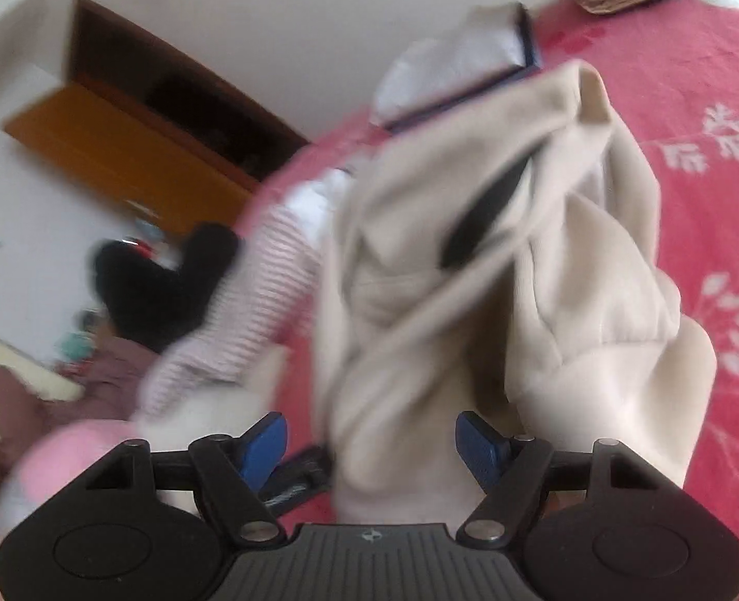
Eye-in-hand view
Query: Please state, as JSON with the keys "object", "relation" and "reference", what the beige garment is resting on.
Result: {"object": "beige garment", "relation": "on", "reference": "red floral cover"}
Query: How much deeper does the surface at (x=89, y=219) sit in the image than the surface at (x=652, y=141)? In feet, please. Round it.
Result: around 5 feet
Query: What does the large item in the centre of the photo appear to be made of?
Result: Soft fabric
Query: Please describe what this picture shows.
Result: A gripper with blue-tipped fingers is held before a crumpled beige garment lying on a red cover with a pale floral pattern, with other cloth items and a tilted view of the room behind it.
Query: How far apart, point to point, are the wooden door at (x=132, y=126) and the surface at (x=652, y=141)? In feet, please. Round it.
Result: around 8 feet
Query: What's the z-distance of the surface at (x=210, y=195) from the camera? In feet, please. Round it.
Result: around 7 feet
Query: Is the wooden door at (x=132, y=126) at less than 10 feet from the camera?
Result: yes
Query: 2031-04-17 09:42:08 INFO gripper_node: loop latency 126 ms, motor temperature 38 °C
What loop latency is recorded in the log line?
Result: 126 ms
